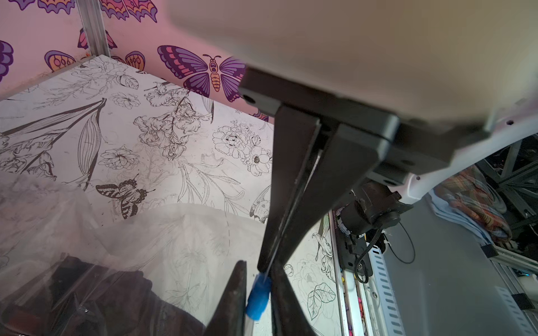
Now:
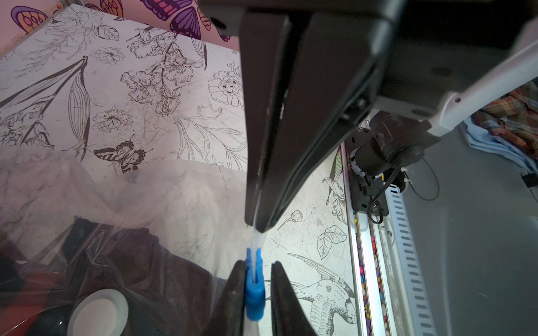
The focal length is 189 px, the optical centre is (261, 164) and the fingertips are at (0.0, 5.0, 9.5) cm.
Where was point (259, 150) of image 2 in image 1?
[282, 209]
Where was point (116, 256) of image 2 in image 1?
[104, 302]
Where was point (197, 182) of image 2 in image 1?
[196, 226]
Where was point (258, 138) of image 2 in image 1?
[283, 200]
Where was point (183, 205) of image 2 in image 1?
[177, 249]
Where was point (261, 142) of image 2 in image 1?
[285, 204]
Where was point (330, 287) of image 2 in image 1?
out of view
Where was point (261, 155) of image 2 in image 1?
[284, 214]
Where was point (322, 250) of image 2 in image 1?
[313, 309]
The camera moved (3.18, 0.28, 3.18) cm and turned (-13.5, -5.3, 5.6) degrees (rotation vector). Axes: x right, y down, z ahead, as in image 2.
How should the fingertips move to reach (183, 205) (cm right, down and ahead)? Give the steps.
Same point in image 1: (177, 249)
Lens distortion: small
Without the rotation = (177, 249) rotated by (13.5, 5.3, -5.6) degrees = (208, 204)
Disparity in x = 208 - 183 = 25 px
Pixels from centre = 208 - 261 = -53 px
Depth = (focal length * move right - pixels from centre * move ahead) / disparity = (189 * 3.18 - (-53) * 3.18) / 25 = (601.02 - (-168.54)) / 25 = 769.56 / 25 = 30.8 cm
Right of the camera: about -12.8 cm
Down from the camera: about 6.2 cm
Offset = (right, down, depth) - fingertips = (-12.8, 6.2, 30.8) - (0.0, 5.0, 9.5) = (-12.8, 1.2, 21.3) cm
Between the fingers? no
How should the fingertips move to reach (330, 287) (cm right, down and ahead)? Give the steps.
Same point in image 1: out of view, so can't triangulate
Depth: about 29.1 cm
Right of the camera: about 10.7 cm
Down from the camera: about 17.8 cm
Offset = (right, down, depth) - fingertips = (10.7, 17.8, 29.1) - (0.0, 5.0, 9.5) = (10.7, 12.8, 19.6) cm
Between the fingers? no
